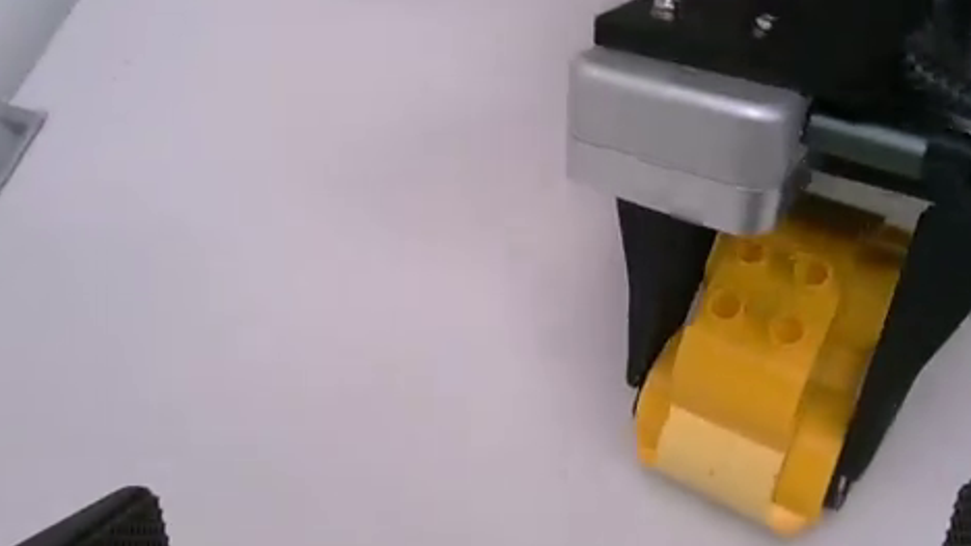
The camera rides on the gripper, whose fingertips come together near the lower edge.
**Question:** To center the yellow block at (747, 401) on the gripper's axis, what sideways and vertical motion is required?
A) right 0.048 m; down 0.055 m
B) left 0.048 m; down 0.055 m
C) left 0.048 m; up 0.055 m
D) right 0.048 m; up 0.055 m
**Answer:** A) right 0.048 m; down 0.055 m

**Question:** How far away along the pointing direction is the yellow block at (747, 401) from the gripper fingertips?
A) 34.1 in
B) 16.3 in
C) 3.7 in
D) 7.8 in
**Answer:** C) 3.7 in

